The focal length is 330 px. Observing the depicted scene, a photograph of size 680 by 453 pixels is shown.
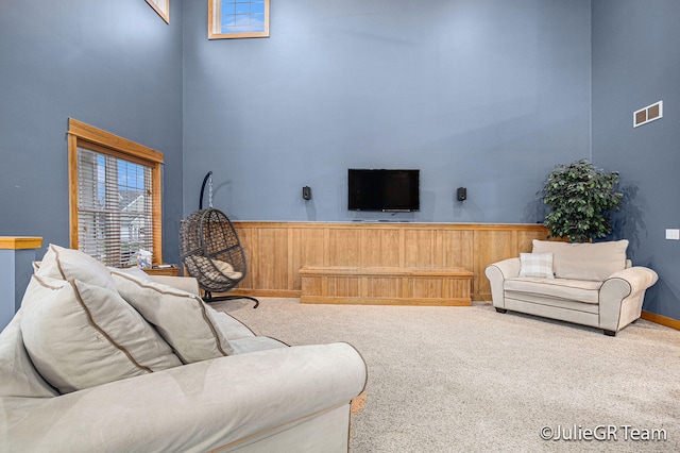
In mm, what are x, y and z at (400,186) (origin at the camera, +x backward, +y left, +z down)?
(-4754, -875, -580)

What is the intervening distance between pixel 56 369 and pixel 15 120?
9.32ft

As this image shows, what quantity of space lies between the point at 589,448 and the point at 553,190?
3488mm

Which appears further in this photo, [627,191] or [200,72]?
[200,72]

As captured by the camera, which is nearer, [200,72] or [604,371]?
[604,371]

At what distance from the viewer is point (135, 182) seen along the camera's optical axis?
4141mm

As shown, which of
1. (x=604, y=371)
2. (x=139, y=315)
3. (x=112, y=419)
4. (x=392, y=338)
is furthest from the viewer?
(x=392, y=338)

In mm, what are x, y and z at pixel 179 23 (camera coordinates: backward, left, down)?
(-4902, 2418, -3041)

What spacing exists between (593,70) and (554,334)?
3.89 m

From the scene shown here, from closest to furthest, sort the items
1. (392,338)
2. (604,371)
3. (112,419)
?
(112,419) → (604,371) → (392,338)

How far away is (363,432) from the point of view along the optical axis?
5.46ft

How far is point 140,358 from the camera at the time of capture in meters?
0.98

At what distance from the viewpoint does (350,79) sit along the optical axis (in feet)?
16.0

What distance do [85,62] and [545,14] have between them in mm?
5887

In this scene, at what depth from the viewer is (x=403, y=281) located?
4.32 meters

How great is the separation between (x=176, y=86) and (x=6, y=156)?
2.73m

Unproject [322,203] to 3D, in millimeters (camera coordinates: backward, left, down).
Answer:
(-4891, 263, -342)

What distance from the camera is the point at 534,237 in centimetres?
470

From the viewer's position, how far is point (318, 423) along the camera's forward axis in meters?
1.08

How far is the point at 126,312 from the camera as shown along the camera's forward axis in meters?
0.99

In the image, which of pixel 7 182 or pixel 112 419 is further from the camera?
pixel 7 182

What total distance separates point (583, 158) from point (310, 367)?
529 centimetres

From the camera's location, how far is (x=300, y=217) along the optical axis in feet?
16.1
